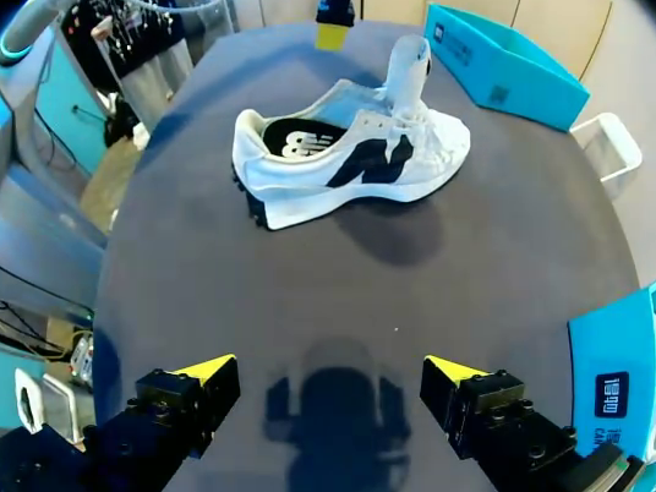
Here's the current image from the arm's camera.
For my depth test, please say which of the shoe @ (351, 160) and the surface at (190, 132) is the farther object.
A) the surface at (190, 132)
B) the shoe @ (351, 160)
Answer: A
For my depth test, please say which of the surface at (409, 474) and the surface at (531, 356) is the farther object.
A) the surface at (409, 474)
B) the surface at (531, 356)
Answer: B
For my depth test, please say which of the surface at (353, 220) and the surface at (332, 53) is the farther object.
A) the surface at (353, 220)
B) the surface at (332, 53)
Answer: B
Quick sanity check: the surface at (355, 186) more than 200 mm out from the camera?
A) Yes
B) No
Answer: A
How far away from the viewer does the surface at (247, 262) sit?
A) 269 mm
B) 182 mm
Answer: A
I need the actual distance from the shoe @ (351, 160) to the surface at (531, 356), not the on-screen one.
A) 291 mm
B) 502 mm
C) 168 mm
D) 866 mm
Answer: A
